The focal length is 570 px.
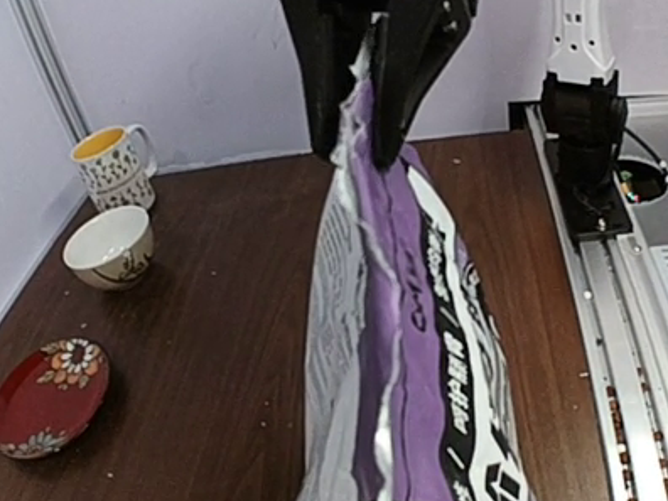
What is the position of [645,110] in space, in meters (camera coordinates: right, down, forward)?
(0.440, -0.199, 0.705)

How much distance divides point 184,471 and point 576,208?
1.536 feet

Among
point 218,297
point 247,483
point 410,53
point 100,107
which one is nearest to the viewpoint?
point 410,53

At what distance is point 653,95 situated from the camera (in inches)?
28.56

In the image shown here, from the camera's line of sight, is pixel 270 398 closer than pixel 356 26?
No

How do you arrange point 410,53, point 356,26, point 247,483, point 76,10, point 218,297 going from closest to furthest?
1. point 410,53
2. point 356,26
3. point 247,483
4. point 218,297
5. point 76,10

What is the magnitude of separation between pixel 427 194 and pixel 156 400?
1.291 feet

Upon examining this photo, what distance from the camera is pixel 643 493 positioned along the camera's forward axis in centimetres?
33.7

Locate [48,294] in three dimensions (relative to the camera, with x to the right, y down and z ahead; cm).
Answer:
(-38.6, 6.0, 70.1)

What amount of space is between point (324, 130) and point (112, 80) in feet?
2.535

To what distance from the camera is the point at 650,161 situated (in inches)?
24.06

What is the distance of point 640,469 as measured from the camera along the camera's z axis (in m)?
0.351

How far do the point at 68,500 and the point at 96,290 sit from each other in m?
0.298

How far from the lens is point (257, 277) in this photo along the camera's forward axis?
62.6 centimetres

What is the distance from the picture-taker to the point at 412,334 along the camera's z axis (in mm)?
159

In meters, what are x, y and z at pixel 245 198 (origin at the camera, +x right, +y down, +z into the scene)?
(-0.121, -0.071, 0.765)

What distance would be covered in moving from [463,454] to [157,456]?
392 mm

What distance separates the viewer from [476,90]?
0.788 metres

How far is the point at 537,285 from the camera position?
20.35 inches

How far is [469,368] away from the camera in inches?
6.85

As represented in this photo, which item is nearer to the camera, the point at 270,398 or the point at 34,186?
the point at 270,398

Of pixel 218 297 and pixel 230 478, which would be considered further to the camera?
pixel 218 297

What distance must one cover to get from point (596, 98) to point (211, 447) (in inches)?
18.88
